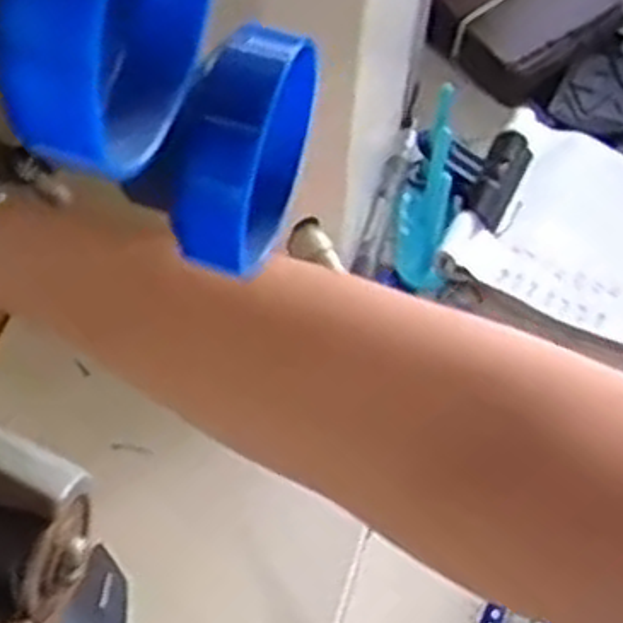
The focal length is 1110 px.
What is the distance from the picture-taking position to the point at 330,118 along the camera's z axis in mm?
398

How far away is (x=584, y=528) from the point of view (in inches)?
11.22

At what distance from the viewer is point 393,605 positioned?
0.420 metres

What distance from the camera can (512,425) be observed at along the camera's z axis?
11.67 inches

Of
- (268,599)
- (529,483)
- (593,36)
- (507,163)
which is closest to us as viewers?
(529,483)

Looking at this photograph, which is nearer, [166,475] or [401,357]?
[401,357]

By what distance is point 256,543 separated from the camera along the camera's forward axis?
0.443 metres

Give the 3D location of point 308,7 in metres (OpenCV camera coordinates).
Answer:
(-0.001, -0.096, 0.357)

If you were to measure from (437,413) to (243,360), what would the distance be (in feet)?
0.208

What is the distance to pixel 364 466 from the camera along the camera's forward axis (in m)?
0.330

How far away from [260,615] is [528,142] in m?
0.272

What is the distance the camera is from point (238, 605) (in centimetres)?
42.9

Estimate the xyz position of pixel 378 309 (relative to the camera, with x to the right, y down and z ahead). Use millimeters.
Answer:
(19, 0, 319)

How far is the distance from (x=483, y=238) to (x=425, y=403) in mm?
219

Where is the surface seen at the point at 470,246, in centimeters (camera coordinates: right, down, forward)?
(7.4, -3.0, 51.8)

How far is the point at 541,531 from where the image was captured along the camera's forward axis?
29.4 centimetres

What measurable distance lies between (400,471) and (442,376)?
0.112 ft

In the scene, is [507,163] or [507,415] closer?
[507,415]

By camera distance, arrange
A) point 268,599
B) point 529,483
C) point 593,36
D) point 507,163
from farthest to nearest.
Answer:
point 593,36
point 507,163
point 268,599
point 529,483

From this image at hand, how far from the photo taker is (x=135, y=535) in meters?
0.442

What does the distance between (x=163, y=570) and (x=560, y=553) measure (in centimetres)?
19.4

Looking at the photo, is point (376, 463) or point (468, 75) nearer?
point (376, 463)

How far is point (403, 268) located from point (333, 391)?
0.215 meters
